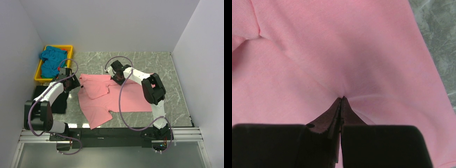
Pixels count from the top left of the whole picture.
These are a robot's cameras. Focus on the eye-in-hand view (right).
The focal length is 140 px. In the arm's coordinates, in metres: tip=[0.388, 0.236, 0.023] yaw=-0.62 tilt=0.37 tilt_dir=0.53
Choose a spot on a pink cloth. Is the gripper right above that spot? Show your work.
Pink cloth: at (342, 78)
Spot straight below the gripper: (341, 99)
Offset right in the image ~ 0.001 m
Offset up in the image ~ 0.026 m
Image right, in the arm's axes = (cos(yaw), sin(yaw)) = (cos(-0.62), sin(-0.62)) = (0.814, -0.581)
Image up, in the arm's axes = (-sin(yaw), cos(yaw)) = (0.581, 0.814)
Move = offset right * image right + offset up * image up = 0.001 * (0.814, -0.581) + 0.026 * (0.581, 0.814) = (0.016, 0.021) m
New position = tip + move = (0.388, 0.236) + (0.016, 0.021) = (0.404, 0.257) m
Distance to move = sqrt(0.016**2 + 0.021**2) = 0.026 m
Lined up (within 0.02 m)? 0.026 >= 0.02, so no
